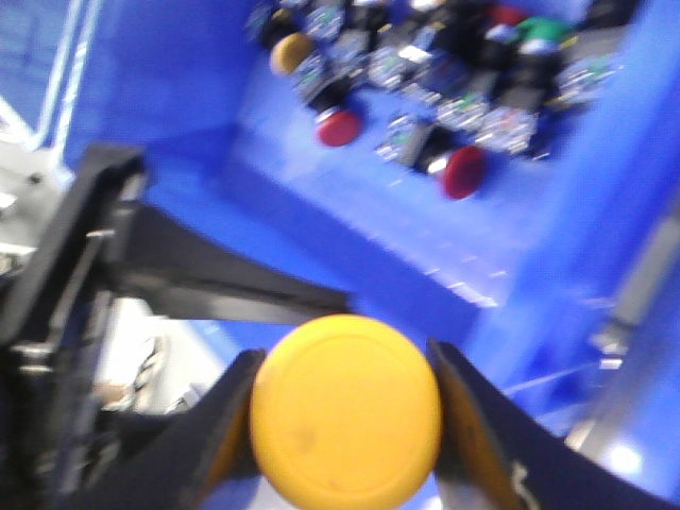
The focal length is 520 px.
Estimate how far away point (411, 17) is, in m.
0.32
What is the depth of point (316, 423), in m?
0.10
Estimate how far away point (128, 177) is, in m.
0.17
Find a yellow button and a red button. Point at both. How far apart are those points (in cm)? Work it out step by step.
Yellow button: pixel (345, 408), depth: about 10.0 cm
Red button: pixel (341, 128), depth: about 42.2 cm
Gap in the image plane: about 12.6 cm
Depth gap = 42.2 - 10.0 = 32.2 cm
Straight-line distance = sqrt(gap in the image plane^2 + depth gap^2) = sqrt(12.6^2 + 32.2^2) = 34.6 cm
